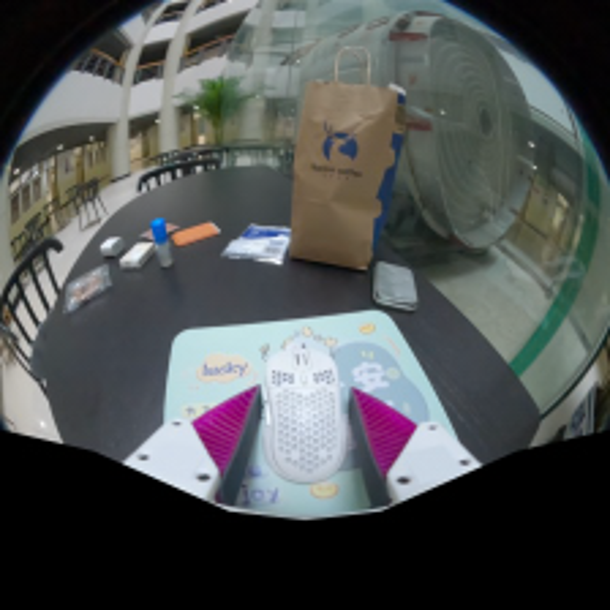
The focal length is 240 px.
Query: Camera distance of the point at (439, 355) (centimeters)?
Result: The point at (439, 355) sits about 25.0 centimeters away.
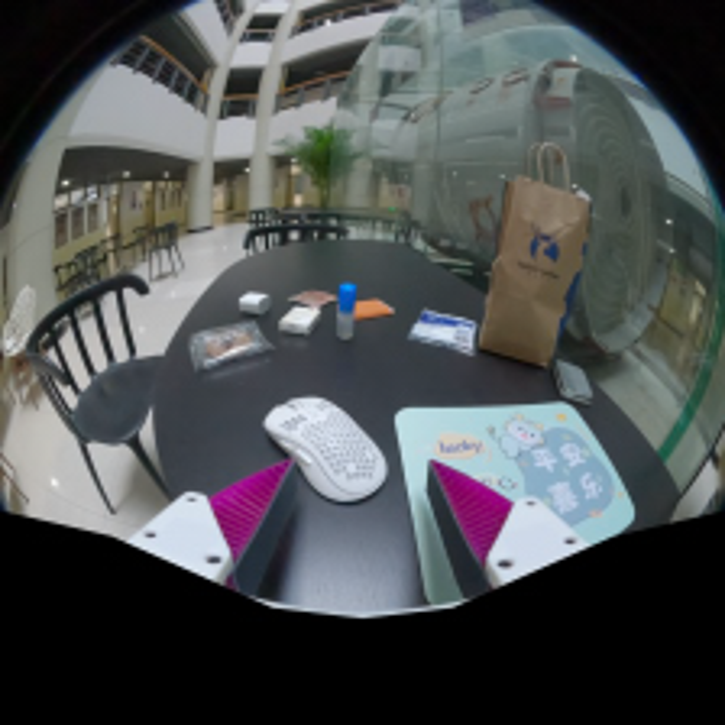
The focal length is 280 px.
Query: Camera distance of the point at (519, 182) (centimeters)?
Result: The point at (519, 182) sits about 29.5 centimeters away.
